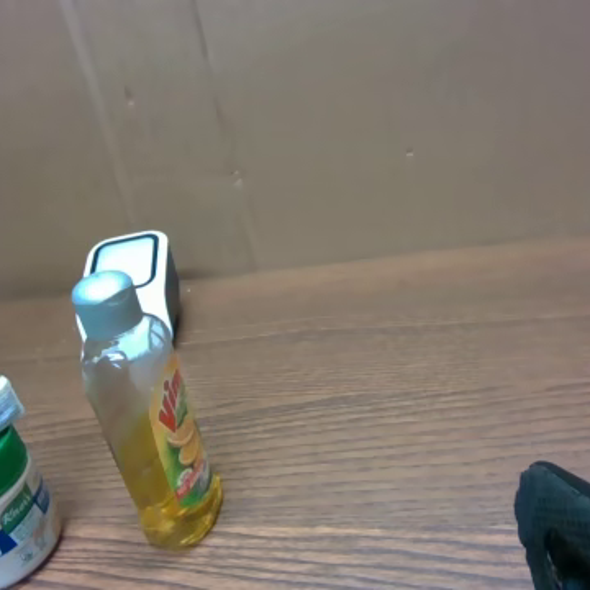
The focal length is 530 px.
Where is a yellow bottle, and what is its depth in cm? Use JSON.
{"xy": [131, 376], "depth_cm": 26.8}
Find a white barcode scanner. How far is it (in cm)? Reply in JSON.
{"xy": [135, 253], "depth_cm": 54.6}
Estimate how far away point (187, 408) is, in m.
0.302
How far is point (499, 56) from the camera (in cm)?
49.4
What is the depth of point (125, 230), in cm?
66.4
